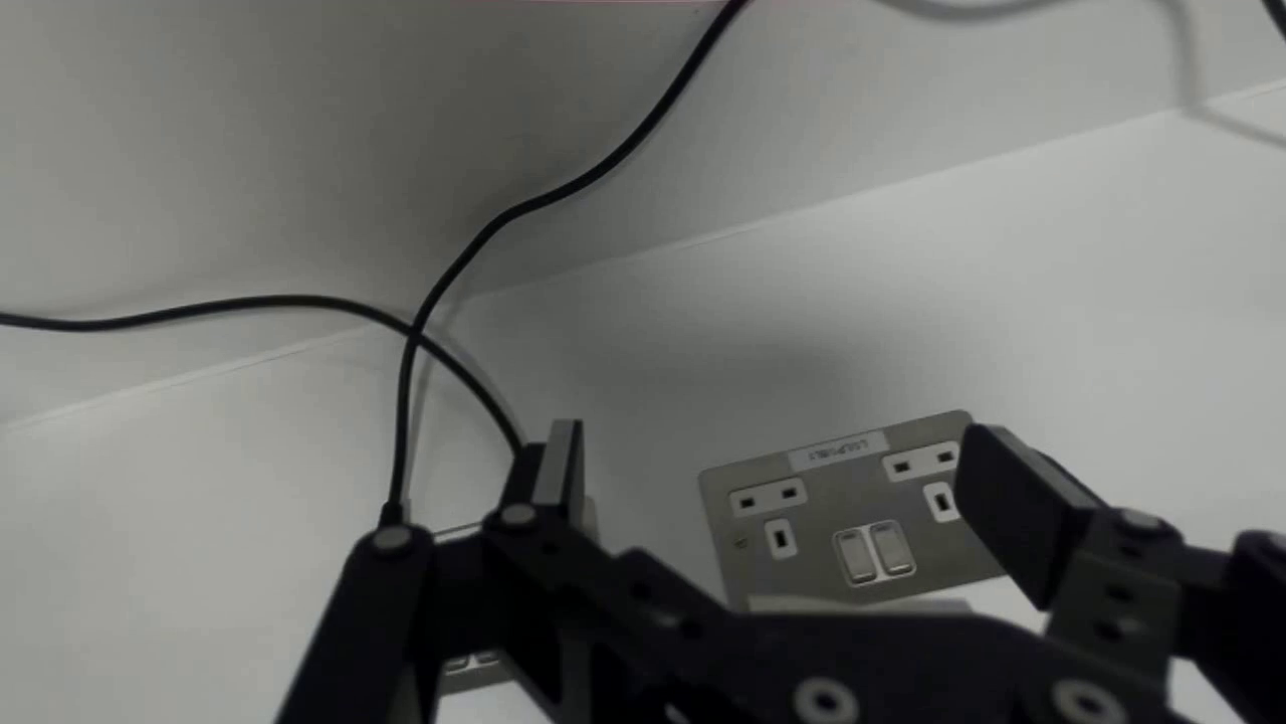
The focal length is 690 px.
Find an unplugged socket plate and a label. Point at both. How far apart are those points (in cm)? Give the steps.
Unplugged socket plate: pixel (841, 534), depth ≈ 34.2 cm
Label: pixel (868, 443), depth ≈ 36.4 cm
Offset across the image ≈ 4.7 cm
Depth offset = 36.4 - 34.2 = 2.2 cm
Distance = sqrt(offset across the image^2 + depth offset^2) = sqrt(4.7^2 + 2.2^2) = 5.2 cm
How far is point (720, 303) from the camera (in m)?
0.43
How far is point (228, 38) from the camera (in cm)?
30.9
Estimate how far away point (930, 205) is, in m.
0.44
